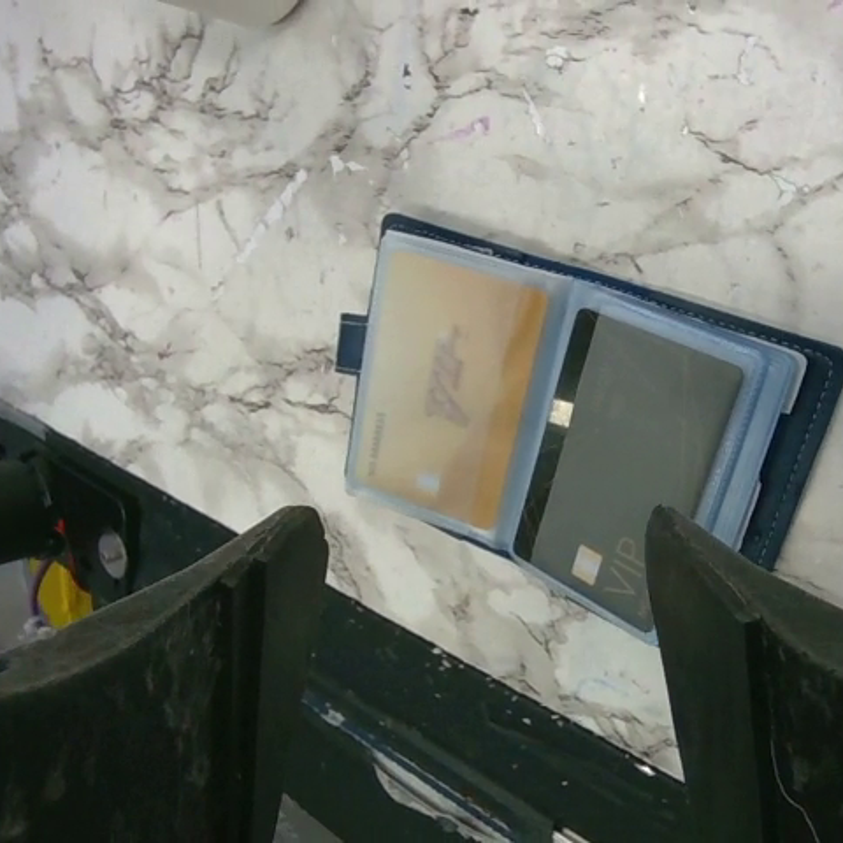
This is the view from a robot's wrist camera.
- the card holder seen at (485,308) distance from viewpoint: 23.8 centimetres
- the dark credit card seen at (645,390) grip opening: 5.1 centimetres
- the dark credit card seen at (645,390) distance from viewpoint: 21.6 centimetres
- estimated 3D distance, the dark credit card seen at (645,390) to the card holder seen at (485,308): 5.8 centimetres
